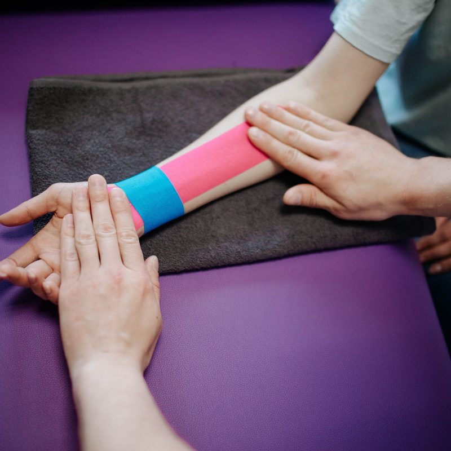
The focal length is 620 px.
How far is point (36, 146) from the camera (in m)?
0.596
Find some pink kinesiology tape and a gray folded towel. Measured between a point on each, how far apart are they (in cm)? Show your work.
Pink kinesiology tape: at (206, 166), depth ≈ 58.7 cm
Gray folded towel: at (164, 128), depth ≈ 63.5 cm
Offset across the image ≈ 6.2 cm
Depth offset = 63.5 - 58.7 = 4.8 cm
Distance = sqrt(offset across the image^2 + depth offset^2) = sqrt(6.2^2 + 4.8^2) = 7.8 cm
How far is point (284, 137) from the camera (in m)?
0.600
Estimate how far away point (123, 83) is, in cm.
64.7
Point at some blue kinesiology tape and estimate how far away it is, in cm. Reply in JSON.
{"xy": [153, 197], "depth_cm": 56.9}
